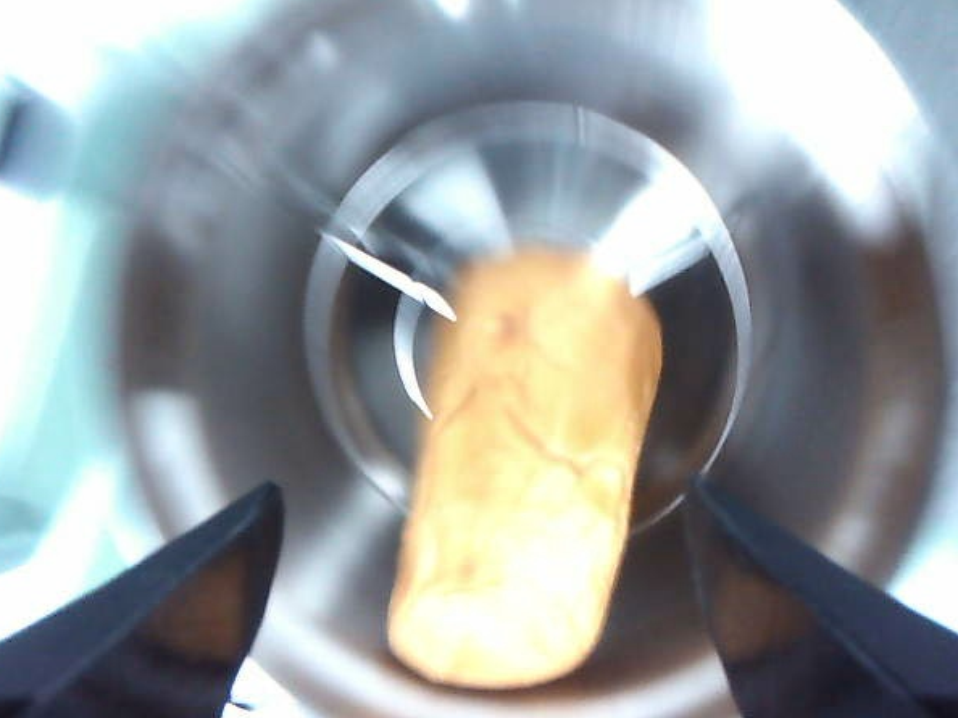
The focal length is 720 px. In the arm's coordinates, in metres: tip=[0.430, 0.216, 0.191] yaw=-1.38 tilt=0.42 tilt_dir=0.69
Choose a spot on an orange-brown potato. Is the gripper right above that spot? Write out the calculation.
Orange-brown potato: at (526, 480)
Spot straight below the gripper: (507, 480)
Error right in the image ≈ 0.003 m
Error up in the image ≈ 0.000 m
Image right, in the arm's axes = (cos(yaw), sin(yaw)) = (cos(-1.38), sin(-1.38)) = (0.190, -0.982)
Image up, in the arm's axes = (-sin(yaw), cos(yaw)) = (0.982, 0.190)
Move = error right × image right + error up × image up = 0.003 × (0.190, -0.982) + 0.000 × (0.982, 0.190) = (0.001, -0.003) m
New position = tip + move = (0.430, 0.216) + (0.001, -0.003) = (0.431, 0.213) m
Length of the move = √(0.001² + (-0.003)²) = 0.003 m
Lined up (within 0.02 m)? 0.003 < 0.02, so yes
